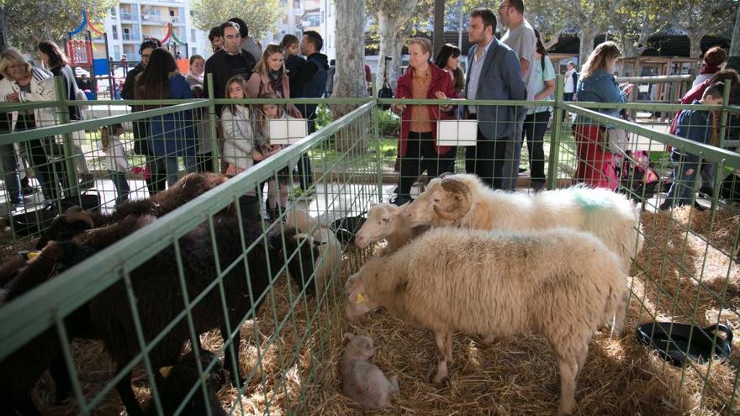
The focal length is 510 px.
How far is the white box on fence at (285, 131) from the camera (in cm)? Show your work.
Edge pixels: (268, 130), (307, 130)
True size ~ 37.9 cm
Apparent size = 307 - 268 = 39 px
Depth = focal length * true size / apparent size = 510 * 37.9 / 39 = 495.6 cm
